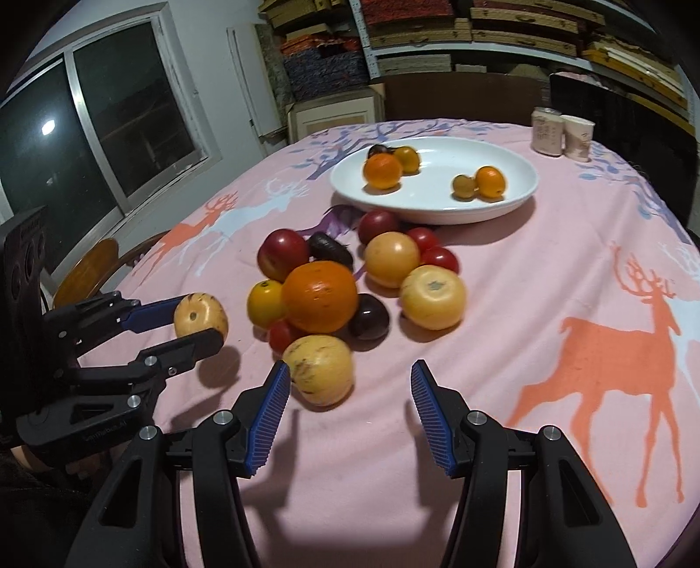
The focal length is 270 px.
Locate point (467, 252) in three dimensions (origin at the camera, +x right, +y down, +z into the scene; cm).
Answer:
(9.8, -3.9, 21.4)

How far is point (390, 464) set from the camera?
0.116 metres

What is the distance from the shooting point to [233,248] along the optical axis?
0.999ft

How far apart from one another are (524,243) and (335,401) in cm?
20.7

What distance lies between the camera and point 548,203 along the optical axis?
0.242 metres

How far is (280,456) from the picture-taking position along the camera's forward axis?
0.418ft

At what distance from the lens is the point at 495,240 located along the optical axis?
8.59 inches

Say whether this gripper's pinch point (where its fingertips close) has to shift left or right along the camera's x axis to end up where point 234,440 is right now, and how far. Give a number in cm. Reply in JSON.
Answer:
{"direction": "left", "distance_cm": 3.6}

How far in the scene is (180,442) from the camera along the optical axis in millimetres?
62

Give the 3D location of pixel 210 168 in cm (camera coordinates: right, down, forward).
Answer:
(-77.3, -70.7, 119.9)

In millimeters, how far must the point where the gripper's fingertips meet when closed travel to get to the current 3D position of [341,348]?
16

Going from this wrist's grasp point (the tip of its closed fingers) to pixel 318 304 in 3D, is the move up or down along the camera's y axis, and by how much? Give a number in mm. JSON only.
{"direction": "up", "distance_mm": 33}

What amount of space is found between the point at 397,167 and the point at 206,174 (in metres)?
1.336

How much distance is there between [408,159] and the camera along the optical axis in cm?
30.8

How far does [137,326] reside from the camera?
0.139 meters

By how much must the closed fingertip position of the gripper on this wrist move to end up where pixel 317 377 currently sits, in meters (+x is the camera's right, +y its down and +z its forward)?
(-0.019, 0.004, 0.003)

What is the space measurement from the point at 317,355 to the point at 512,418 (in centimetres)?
11.0

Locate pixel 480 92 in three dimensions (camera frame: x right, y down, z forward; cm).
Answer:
(61.9, -99.2, 90.7)

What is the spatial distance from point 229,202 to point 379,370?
0.404 metres

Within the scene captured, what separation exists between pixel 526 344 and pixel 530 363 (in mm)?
16

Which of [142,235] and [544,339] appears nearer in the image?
[544,339]

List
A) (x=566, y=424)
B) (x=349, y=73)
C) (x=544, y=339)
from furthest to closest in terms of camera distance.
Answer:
(x=349, y=73) → (x=544, y=339) → (x=566, y=424)

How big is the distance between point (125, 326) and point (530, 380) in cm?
25.2

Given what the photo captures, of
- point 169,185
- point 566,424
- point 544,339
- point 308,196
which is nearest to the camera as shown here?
point 566,424

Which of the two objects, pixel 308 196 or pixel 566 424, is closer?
pixel 566 424

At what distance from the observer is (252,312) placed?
0.184 metres

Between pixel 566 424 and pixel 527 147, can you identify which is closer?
pixel 566 424
